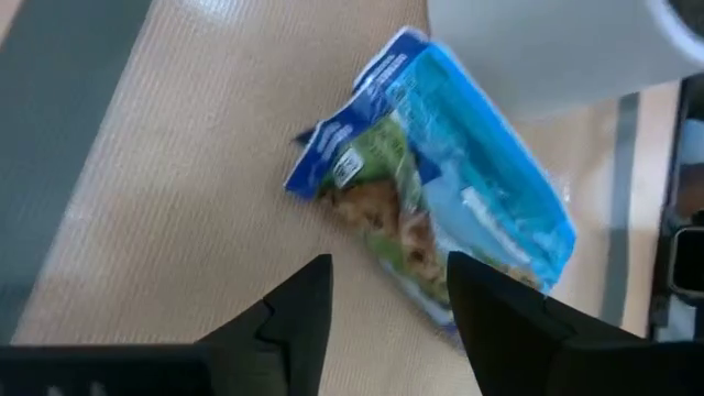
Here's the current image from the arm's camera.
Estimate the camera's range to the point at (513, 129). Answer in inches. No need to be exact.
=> Approx. 7 inches
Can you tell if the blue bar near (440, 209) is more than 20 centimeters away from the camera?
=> No
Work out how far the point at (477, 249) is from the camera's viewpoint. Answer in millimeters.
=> Approx. 137 millimeters
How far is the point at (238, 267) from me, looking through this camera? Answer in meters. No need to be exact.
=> Approx. 0.12 meters
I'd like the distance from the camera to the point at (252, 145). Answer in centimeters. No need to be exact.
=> Approx. 12 centimeters
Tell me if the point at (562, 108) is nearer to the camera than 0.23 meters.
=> Yes
